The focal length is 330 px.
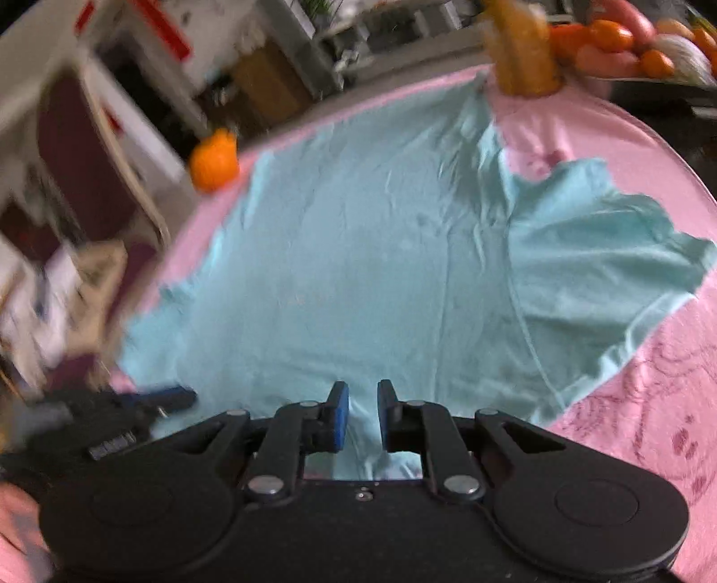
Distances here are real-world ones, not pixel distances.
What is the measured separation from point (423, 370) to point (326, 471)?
0.260ft

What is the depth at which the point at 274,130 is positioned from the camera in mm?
2002

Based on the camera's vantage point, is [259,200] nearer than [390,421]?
No

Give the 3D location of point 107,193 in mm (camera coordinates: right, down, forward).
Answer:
(-522, -233, 493)

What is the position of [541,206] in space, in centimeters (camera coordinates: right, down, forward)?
(12.4, -7.3, 20.5)

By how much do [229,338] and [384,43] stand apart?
88.33 inches

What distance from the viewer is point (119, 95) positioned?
2147 millimetres

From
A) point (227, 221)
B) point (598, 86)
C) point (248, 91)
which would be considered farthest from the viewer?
point (248, 91)

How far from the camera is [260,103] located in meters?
1.919

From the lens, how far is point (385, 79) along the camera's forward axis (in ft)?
5.737

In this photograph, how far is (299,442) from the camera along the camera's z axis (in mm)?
73

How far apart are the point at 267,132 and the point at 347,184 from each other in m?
2.159

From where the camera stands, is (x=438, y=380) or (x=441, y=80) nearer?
(x=438, y=380)

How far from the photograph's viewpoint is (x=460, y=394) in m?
0.166

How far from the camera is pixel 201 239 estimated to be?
0.449 metres

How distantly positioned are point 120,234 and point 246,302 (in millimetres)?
524

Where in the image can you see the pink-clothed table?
[650,404]

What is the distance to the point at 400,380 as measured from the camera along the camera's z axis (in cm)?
18.6
